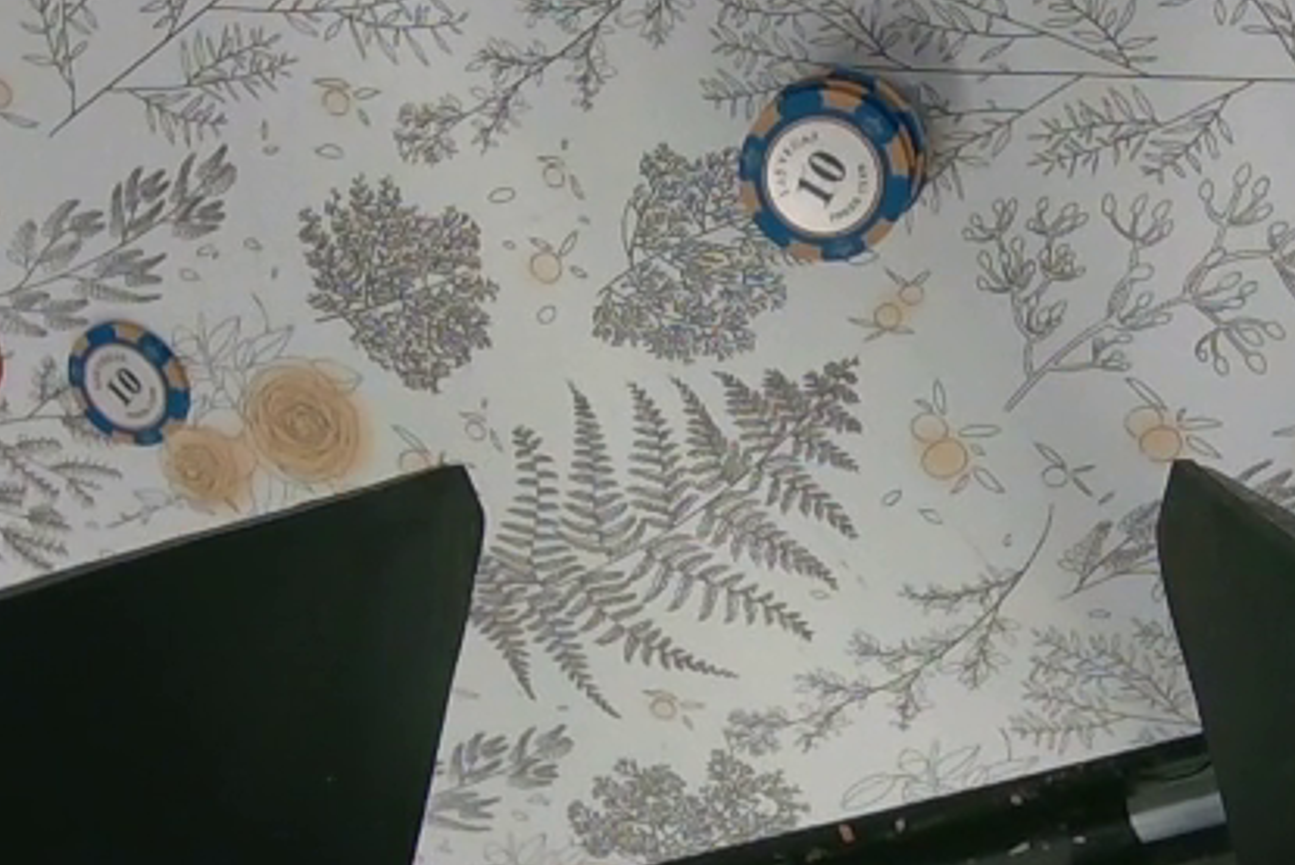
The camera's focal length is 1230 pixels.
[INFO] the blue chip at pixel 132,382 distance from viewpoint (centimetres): 37.3
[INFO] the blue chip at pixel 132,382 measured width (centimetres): 3.8
